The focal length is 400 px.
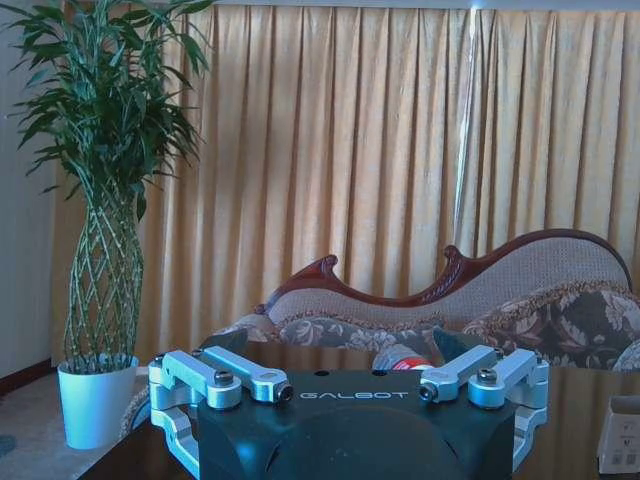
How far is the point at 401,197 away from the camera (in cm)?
233.0

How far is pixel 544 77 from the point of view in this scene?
90.22 inches

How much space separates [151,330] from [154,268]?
1.289 ft

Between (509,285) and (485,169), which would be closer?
(509,285)

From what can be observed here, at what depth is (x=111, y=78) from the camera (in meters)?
1.614

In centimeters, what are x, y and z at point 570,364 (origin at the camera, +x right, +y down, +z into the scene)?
(88.8, 42.4, 139.0)

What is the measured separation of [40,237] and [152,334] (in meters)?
0.895

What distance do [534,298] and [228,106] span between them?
195.8cm

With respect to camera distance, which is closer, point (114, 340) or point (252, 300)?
point (114, 340)

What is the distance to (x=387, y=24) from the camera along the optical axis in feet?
7.581

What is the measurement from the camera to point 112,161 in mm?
1682

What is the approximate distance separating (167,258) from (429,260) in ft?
5.217

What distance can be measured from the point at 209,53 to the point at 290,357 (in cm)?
228.3

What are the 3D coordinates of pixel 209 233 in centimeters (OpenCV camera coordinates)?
(-69.0, -7.4, 242.5)

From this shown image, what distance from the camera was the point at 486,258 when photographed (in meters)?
1.815

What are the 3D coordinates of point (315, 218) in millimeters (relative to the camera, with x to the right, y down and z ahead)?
(-36, -163, 2378)

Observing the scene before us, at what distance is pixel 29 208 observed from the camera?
7.520 ft

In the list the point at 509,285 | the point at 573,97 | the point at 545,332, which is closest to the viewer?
the point at 545,332

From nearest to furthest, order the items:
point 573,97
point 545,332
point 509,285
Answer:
point 545,332
point 509,285
point 573,97

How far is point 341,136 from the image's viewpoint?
2.350 m

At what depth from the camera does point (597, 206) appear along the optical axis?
7.459 ft

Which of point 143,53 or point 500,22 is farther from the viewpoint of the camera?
point 500,22

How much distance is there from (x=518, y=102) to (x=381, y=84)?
32.07 inches
